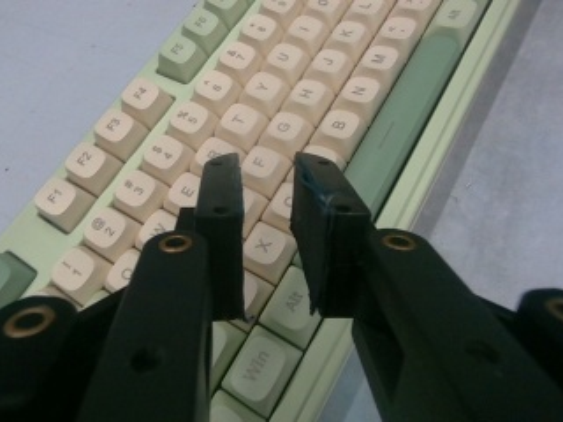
I'm about to grab the letter key located at (x=261, y=167). How wide is it?

Around 1.6 cm.

camera to the letter key located at (x=261, y=167) distance pls

Around 14.7 cm.

